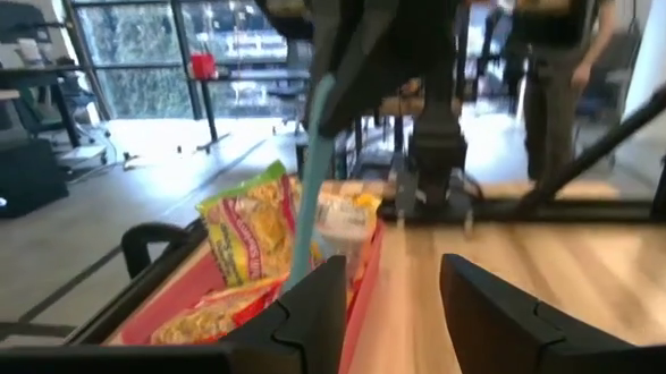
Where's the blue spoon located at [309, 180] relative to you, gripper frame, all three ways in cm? 3.6 left / 1.0 up / 6.3 forward
